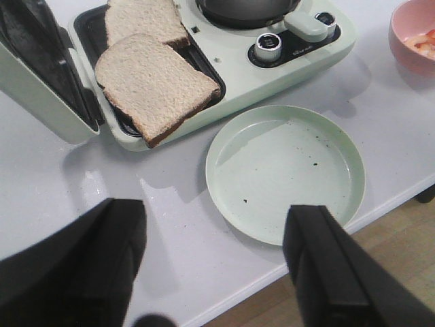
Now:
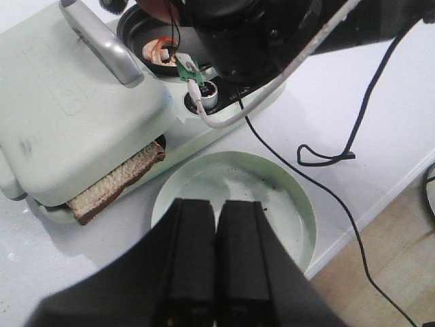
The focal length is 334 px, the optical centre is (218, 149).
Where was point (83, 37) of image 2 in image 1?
out of view
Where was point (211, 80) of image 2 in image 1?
[277, 34]
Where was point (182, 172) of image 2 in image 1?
[239, 120]
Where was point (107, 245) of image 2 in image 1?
[166, 176]
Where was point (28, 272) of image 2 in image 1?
[101, 189]
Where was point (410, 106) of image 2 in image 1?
out of view
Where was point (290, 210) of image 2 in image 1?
[340, 167]
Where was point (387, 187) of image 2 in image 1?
out of view
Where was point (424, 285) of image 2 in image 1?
out of view
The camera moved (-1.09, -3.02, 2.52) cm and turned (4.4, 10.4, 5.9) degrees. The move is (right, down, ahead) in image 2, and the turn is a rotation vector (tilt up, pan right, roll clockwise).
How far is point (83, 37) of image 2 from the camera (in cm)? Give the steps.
Same point in image 1: out of view, so can't triangulate
Depth ≈ 38.1 cm
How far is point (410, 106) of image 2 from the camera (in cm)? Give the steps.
Same point in image 1: out of view, so can't triangulate
Depth ≈ 52.0 cm
